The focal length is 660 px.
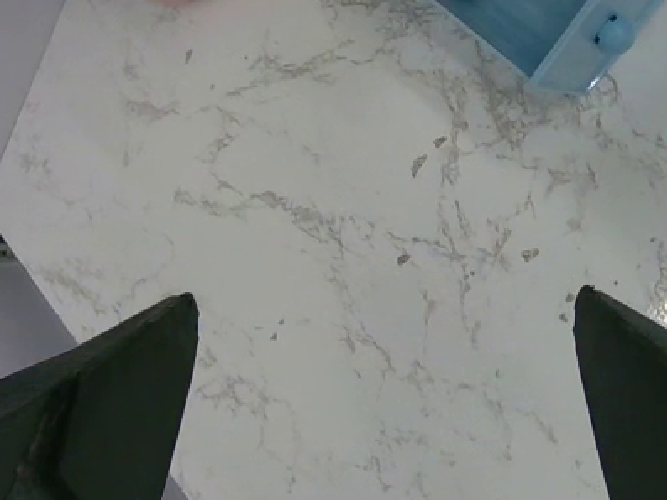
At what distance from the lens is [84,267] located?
626mm

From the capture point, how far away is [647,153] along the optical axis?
13.22 inches

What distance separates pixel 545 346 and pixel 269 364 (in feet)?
0.699

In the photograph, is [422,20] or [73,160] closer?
[422,20]

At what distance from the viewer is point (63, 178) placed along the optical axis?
63.7 centimetres

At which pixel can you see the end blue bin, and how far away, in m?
[583, 29], 0.287 m

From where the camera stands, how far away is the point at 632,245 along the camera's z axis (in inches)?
13.54

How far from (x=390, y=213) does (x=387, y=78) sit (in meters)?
0.089

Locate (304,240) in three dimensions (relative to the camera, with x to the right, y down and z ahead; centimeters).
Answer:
(-2.0, -0.7, 47.5)

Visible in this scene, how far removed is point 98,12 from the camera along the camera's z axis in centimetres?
59.5

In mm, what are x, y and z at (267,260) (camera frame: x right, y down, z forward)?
(-48, 8, 496)

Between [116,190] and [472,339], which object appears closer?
[472,339]

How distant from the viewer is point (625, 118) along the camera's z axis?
1.119 ft

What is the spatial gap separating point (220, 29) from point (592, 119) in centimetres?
29.6

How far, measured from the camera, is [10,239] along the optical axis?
0.694m

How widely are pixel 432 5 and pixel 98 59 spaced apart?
33.4 cm

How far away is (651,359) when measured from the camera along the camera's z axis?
0.101 meters

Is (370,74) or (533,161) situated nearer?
(533,161)
